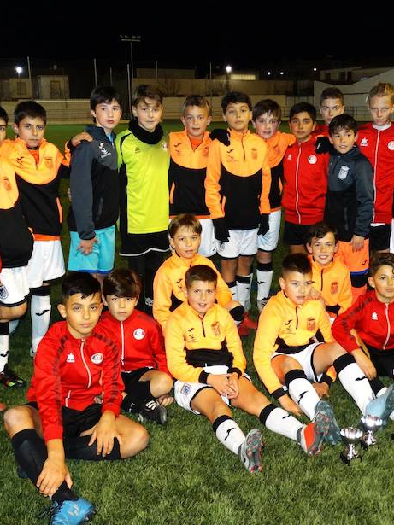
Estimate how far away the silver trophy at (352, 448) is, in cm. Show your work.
Endpoints: (348, 426), (348, 464)
True size ≈ 21.6 cm
Apparent size = 464 - 426 = 38 px
Focal length ≈ 570 px
Distance from the camera = focal length · true size / apparent size = 570 · 21.6 / 38 = 324.0 cm
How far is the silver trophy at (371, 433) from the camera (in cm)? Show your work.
Endpoints: (366, 414), (366, 448)
True size ≈ 19.2 cm
Apparent size = 448 - 414 = 34 px
Distance from the camera = focal length · true size / apparent size = 570 · 19.2 / 34 = 321.9 cm
